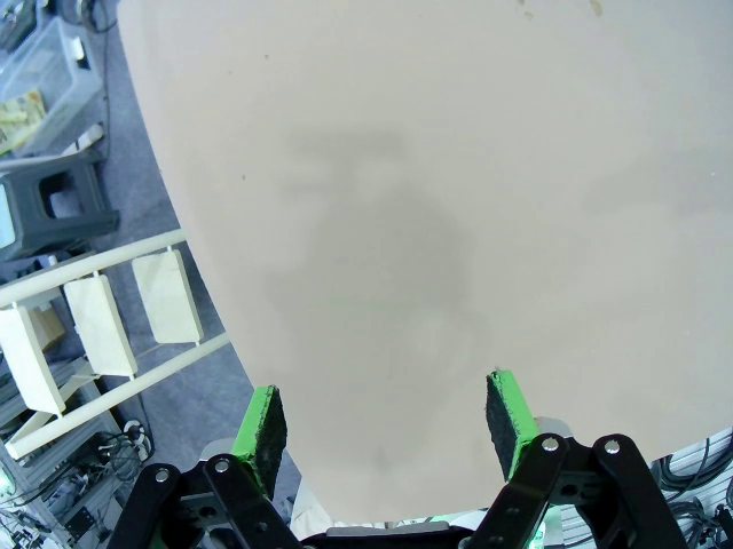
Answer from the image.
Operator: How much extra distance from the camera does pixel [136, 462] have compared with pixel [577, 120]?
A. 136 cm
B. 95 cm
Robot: A.
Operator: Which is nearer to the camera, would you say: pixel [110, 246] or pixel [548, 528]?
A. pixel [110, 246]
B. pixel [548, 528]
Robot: B.
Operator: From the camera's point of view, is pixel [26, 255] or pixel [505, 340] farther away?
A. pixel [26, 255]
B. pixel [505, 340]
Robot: A.
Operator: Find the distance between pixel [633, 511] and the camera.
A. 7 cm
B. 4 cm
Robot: A.
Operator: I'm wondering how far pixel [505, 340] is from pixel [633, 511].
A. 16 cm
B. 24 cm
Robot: B.
